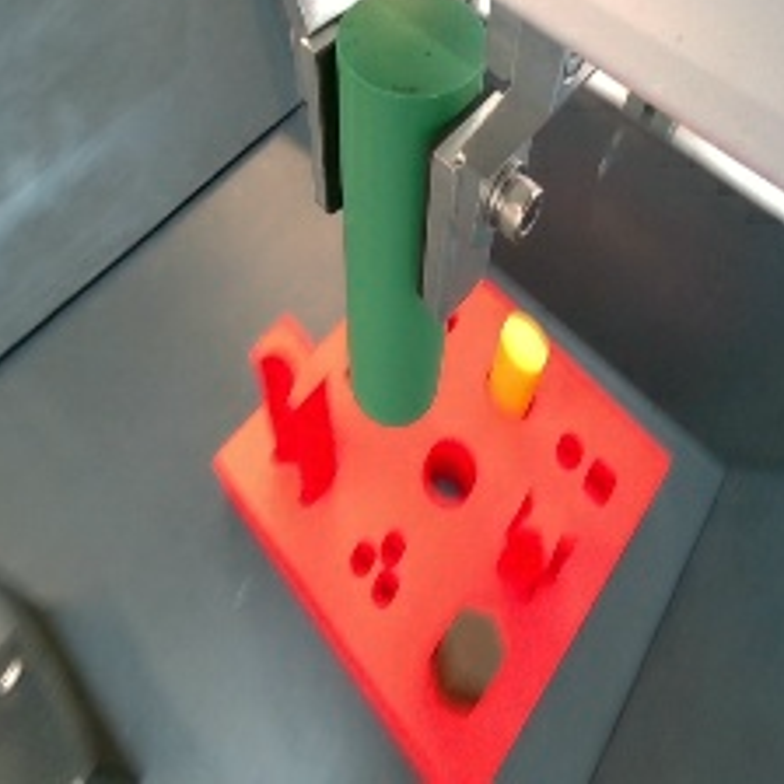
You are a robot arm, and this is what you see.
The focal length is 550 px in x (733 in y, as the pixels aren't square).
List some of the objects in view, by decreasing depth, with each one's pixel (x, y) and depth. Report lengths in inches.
yellow cylinder peg: [519, 355]; 14.3 in
red board with holes: [383, 537]; 14.2 in

